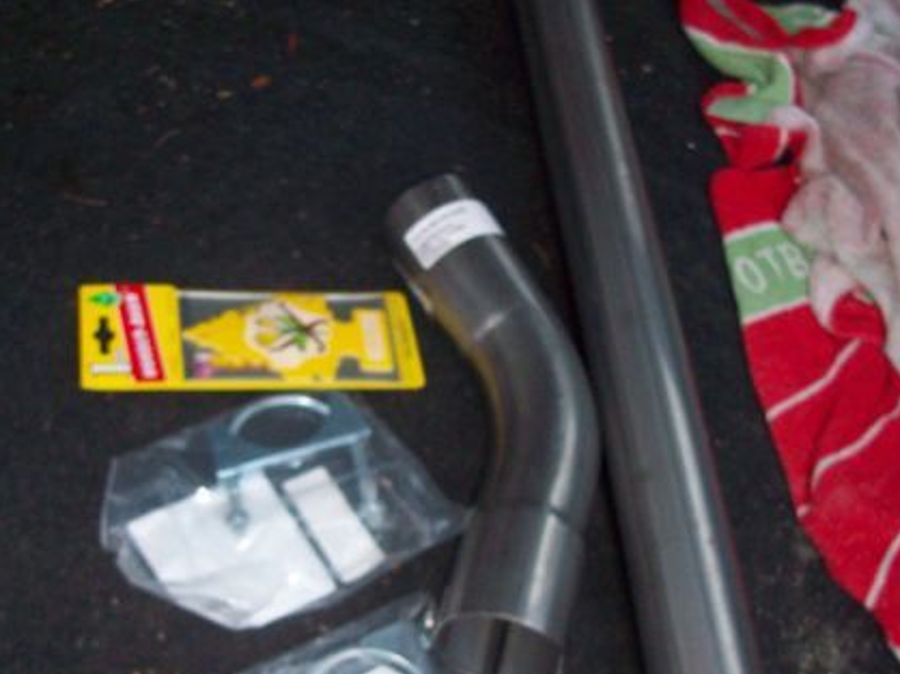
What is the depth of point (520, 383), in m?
0.719
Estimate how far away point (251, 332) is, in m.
0.770
